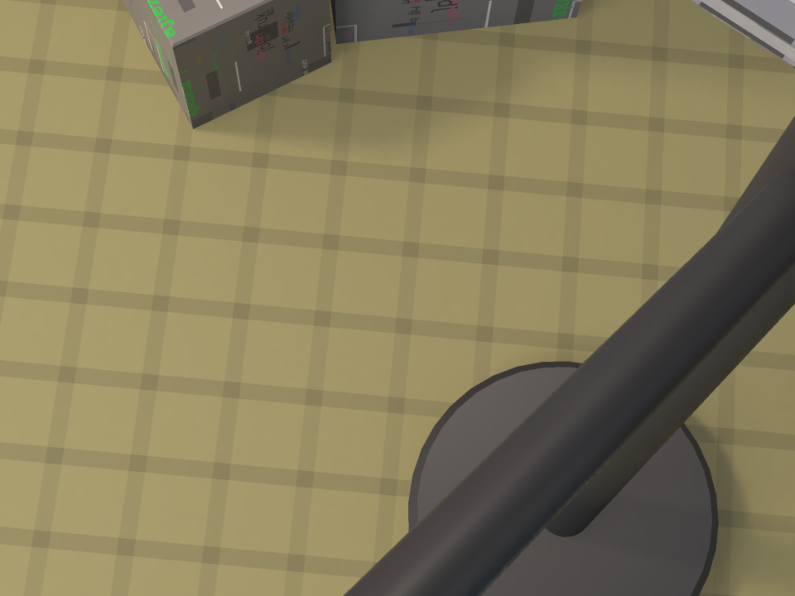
Q: Along the viewing direction, how far away is point (501, 550)?
A: 7.3 inches
Q: What distance is point (569, 145) from the camera at?
A: 24.3 inches
Q: What distance is point (642, 567) from the camera at?
A: 21.9 inches
Q: What's the depth of point (504, 21) in this frame?
A: 24.7 inches
Q: Give me the depth of point (425, 26).
A: 24.5 inches
Q: How far does the camera sit from point (508, 580)?
A: 21.8 inches
Q: What's the distance to point (731, 377) from the camera position?
A: 23.3 inches
Q: What's the 3D distance point (731, 377) to point (504, 21)?
A: 6.6 inches
